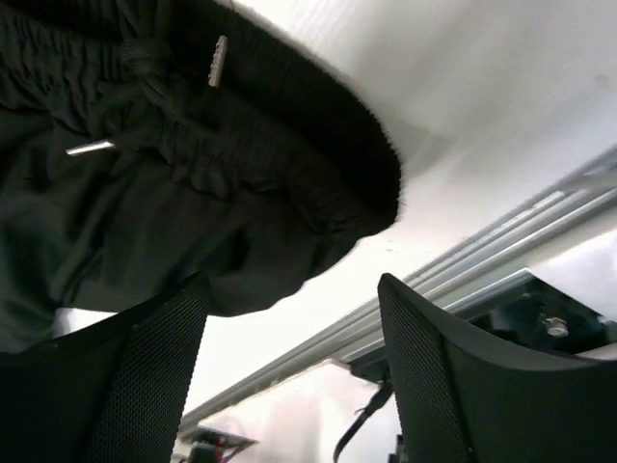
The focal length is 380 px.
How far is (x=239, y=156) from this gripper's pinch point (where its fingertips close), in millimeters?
65

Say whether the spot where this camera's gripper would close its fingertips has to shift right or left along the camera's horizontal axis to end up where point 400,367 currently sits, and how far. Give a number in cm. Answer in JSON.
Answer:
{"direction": "right", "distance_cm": 3.4}

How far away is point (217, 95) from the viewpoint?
15.9 cm

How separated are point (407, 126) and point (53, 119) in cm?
16.3

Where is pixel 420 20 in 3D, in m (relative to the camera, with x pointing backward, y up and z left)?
(-0.131, 0.076, -0.039)

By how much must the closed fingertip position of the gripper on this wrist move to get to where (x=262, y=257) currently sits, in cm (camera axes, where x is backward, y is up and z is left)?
(-5.9, 0.6, 1.9)

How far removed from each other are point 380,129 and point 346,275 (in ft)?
0.378

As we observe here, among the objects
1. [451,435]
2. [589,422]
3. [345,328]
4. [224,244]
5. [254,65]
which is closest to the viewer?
[589,422]

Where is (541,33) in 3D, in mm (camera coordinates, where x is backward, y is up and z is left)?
(-129, 70, -80)

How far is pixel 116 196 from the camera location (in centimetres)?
20.1

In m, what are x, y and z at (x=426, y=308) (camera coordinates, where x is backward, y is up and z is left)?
(-0.105, -0.020, -0.033)

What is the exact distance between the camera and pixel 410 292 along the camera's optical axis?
4.69 inches

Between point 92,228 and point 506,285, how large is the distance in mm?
255

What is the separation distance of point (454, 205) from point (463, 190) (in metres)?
0.011

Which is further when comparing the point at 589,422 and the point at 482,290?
the point at 482,290

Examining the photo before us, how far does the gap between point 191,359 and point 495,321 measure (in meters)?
0.219

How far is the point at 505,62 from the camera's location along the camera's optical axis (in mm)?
138

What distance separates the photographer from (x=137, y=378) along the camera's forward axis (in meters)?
0.087

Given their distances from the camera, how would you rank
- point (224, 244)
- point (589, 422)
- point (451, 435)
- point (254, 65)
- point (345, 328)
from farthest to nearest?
point (345, 328) > point (224, 244) > point (254, 65) > point (451, 435) > point (589, 422)

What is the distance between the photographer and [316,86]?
154 mm

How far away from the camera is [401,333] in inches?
4.44

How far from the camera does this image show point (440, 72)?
144 mm

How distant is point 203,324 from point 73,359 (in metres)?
0.078

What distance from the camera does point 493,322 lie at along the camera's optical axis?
0.265 metres

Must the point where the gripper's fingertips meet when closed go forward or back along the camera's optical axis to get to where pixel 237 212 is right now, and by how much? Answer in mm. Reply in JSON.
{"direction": "forward", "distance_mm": 46}

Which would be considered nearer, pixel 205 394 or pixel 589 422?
pixel 589 422

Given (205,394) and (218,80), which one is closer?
(218,80)
